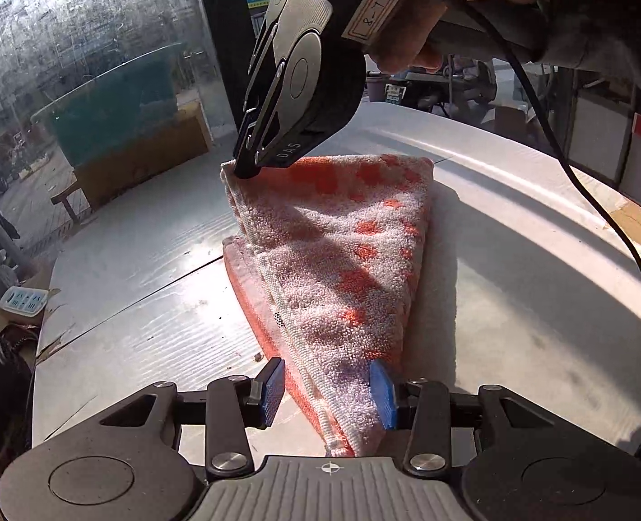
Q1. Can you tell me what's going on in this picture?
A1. A folded pink and orange-red towel lies on a sunlit white table, with a black gripper in the foreground and another gripping device reaching in from above near a person's hand.

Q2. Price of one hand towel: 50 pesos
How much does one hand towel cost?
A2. One hand towel costs 50 pesos.

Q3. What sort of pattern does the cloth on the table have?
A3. It has orange-red patches scattered over a pale pink background.

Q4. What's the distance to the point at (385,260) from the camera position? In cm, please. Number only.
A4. 21.1

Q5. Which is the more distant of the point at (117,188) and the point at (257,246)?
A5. point at (117,188)

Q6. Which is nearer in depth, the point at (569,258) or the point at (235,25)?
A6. point at (569,258)

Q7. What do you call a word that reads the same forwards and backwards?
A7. A palindrome

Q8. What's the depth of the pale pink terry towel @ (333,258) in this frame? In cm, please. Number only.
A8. 21.0

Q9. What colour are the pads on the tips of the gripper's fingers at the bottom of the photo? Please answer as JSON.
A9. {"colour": "blue"}

